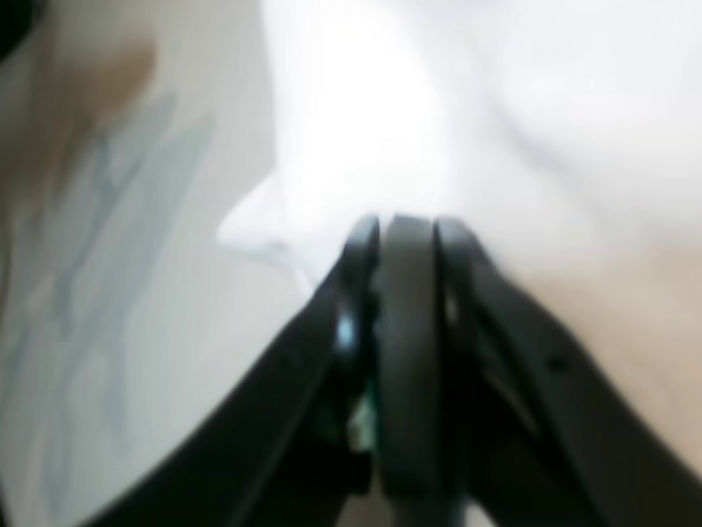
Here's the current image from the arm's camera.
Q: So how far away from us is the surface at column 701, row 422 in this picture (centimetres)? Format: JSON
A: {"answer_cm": 9.4}
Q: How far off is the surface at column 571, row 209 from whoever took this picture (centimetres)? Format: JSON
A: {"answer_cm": 12.5}
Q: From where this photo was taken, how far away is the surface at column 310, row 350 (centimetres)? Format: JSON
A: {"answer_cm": 8.5}
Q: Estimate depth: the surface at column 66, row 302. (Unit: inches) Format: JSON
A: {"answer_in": 12.5}
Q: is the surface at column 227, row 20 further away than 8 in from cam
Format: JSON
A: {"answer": true}
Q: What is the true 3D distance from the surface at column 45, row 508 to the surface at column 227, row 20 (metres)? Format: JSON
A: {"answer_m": 0.211}
